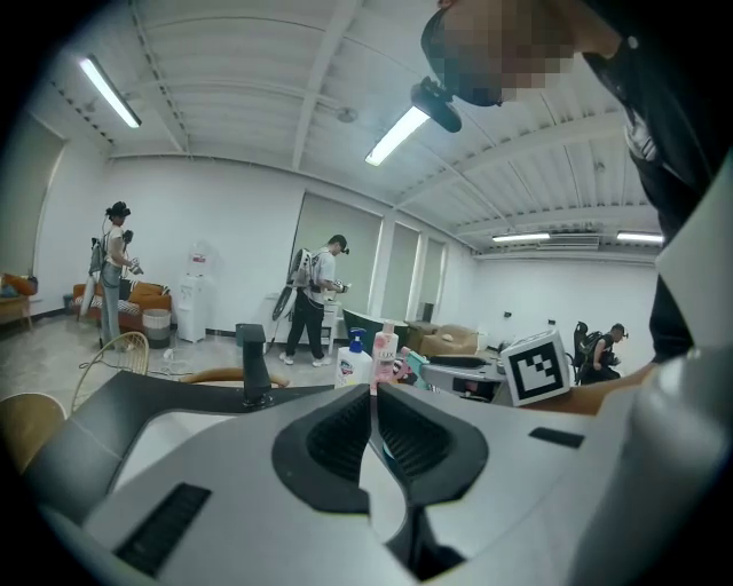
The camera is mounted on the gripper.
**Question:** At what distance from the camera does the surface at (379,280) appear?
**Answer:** 324.8 cm

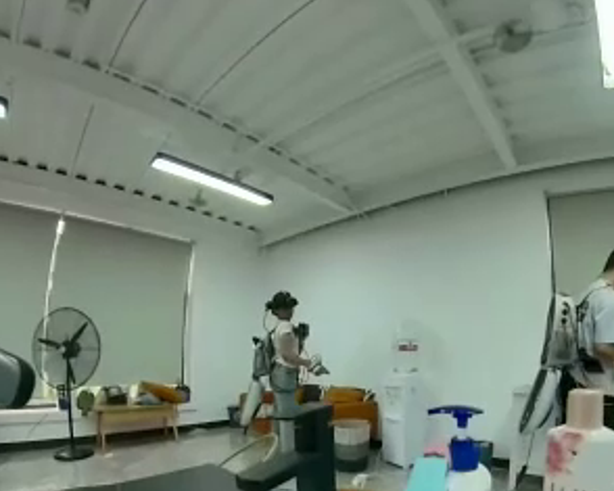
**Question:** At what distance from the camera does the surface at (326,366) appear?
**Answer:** 362.4 cm

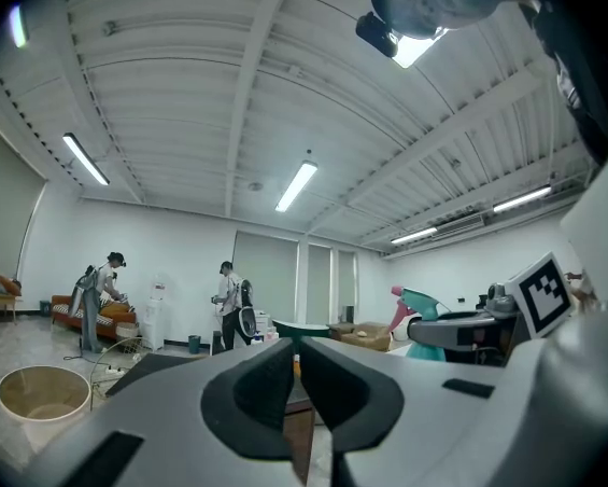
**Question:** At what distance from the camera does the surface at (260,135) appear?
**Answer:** 162.7 cm

